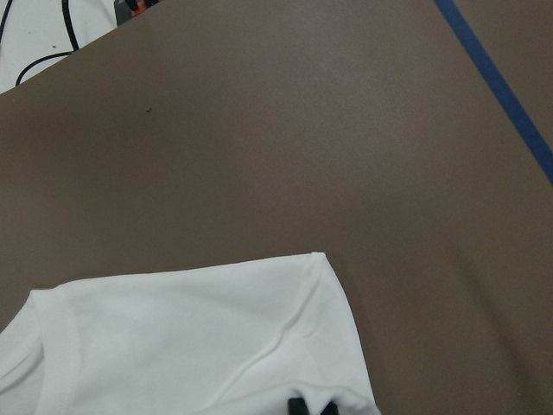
Which of pixel (333,276) or pixel (159,19) is the shorter distance from the camera?

pixel (333,276)

Give me the range from the camera to pixel (189,140). A rough figure will do.

0.29 meters

i need the depth for pixel (389,315)
A rough figure will do.

0.24 meters

depth from camera for pixel (412,119)
A rough figure will do.

0.26 meters

Quick one: depth of pixel (331,50)? A rough figure will do.

0.28 meters

Estimate how far pixel (159,19) lies from pixel (333,276) in the physical scene. A rough figure will do.

0.24 meters

What's the distance between pixel (331,50) and pixel (189,140)? A rough figure will do.

0.12 meters

